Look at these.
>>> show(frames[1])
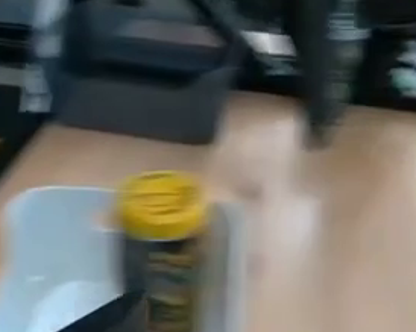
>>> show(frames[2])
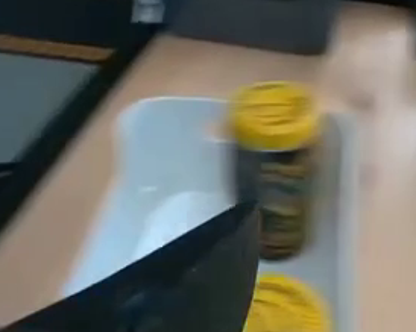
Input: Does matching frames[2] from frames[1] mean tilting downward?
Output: Yes.
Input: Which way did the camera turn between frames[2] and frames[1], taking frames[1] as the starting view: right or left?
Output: Left.
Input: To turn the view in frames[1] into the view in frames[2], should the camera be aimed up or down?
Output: Down.
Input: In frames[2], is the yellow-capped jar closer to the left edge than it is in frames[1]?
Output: No.
